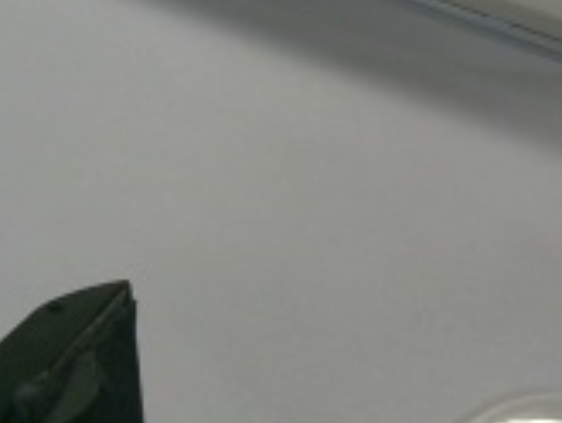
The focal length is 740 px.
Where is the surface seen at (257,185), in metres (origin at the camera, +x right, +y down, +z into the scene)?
(-0.008, -0.008, 0.259)

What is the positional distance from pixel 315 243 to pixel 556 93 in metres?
0.103

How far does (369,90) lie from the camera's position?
0.274 m

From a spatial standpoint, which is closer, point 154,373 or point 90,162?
point 154,373

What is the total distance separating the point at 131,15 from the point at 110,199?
3.48 inches

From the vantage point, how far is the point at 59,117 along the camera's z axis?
288 millimetres

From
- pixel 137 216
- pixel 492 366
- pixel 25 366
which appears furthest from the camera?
pixel 137 216

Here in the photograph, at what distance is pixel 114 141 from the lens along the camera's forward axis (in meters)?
0.279

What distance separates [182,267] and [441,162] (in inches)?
3.71

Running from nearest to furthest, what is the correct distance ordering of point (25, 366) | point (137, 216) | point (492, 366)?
point (25, 366)
point (492, 366)
point (137, 216)

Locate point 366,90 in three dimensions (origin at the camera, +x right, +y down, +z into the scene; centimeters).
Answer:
(3.2, -4.4, 27.4)

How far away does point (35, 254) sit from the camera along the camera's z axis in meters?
0.257

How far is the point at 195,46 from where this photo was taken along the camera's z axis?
0.298m

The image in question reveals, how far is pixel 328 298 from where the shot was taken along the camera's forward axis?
0.231 meters

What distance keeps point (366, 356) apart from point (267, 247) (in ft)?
0.166

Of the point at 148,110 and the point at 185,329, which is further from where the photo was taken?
the point at 148,110

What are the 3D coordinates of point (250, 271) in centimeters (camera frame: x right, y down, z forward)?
(-0.9, 2.0, 24.1)

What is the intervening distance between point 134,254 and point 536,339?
132mm

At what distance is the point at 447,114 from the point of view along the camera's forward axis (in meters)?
0.263

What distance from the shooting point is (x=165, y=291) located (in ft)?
0.794

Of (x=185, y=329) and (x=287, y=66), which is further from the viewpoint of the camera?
(x=287, y=66)

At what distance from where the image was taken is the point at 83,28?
312 millimetres
